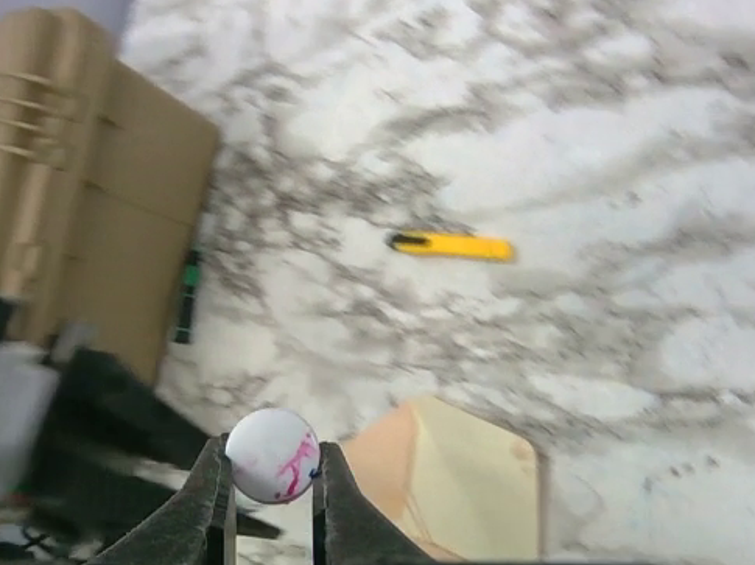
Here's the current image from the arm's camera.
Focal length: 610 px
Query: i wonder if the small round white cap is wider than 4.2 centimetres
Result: No
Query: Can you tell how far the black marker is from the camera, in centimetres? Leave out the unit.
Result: 62.2
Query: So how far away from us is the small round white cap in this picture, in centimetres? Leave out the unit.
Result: 12.6
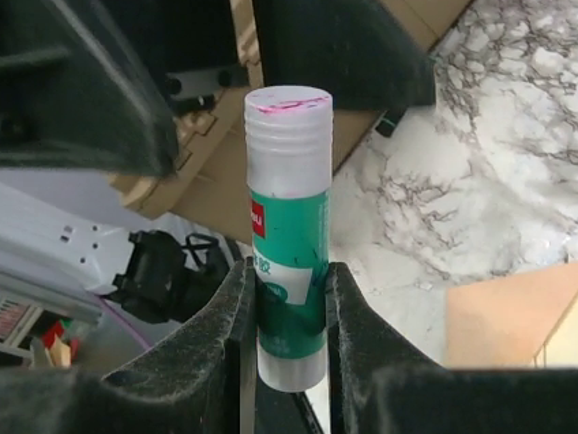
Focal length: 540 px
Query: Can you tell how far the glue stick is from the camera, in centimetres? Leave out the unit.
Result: 12.2
